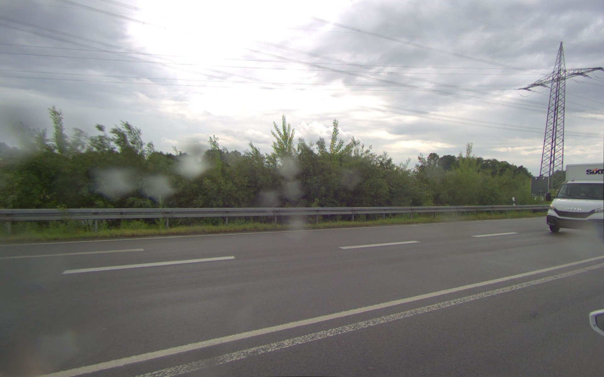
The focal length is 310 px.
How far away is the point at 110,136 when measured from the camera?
13.2 metres

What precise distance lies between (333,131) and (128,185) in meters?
11.3

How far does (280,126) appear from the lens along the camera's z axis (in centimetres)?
1995

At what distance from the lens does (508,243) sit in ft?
30.4

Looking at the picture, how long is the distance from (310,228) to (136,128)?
426 inches

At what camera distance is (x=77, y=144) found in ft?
48.0

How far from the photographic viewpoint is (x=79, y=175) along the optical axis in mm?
13128

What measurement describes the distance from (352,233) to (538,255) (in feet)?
17.0

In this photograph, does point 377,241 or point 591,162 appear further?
point 591,162

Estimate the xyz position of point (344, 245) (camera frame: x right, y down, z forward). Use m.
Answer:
(1.07, 1.39, 8.21)

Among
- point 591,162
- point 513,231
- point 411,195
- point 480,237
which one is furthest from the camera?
point 411,195

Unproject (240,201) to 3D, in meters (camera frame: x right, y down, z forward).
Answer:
(-3.20, 0.51, 15.45)

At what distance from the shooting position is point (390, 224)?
13474mm

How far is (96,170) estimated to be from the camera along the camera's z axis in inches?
515

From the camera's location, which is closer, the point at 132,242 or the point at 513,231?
the point at 132,242

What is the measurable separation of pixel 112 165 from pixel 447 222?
1555 centimetres

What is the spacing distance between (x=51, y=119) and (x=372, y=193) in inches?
721

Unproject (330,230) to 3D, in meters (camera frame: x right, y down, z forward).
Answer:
(0.96, 1.39, 11.38)

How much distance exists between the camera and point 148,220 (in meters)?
14.5

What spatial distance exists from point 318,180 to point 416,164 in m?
13.1

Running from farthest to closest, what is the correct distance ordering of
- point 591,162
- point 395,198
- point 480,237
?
point 395,198, point 591,162, point 480,237

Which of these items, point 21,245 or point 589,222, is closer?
point 21,245

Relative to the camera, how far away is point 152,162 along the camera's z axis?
584 inches
